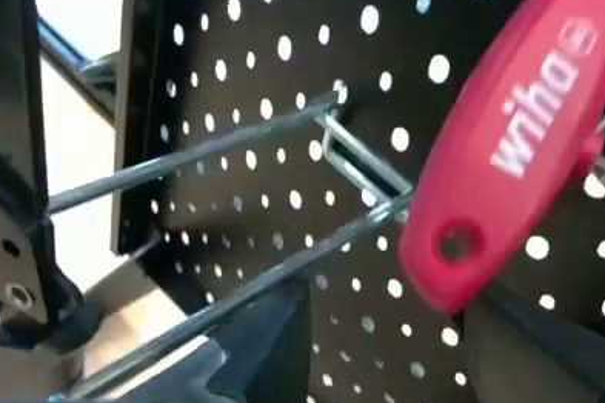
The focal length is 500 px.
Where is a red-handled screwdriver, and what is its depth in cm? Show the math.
Position in the image: (516, 131)
Edges: (460, 91), (575, 168)
Apparent size = sqrt((575 - 460)^2 + (168 - 91)^2) = 138 px
True size ≈ 2.3 cm
Depth = focal length * true size / apparent size = 500 * 2.3 / 138 = 8.3 cm
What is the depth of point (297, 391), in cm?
8.9
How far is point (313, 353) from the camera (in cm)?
23.2
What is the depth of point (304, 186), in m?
0.188
